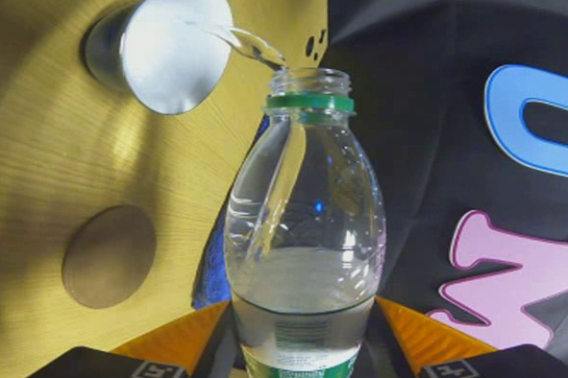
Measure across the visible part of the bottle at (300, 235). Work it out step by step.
Real size ≈ 5.8 cm
Edges: (225, 235), (384, 235)
Apparent size = 384 − 225 = 159 px
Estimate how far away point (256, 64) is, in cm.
29.8
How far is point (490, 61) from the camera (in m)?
0.386
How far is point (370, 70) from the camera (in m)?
0.480
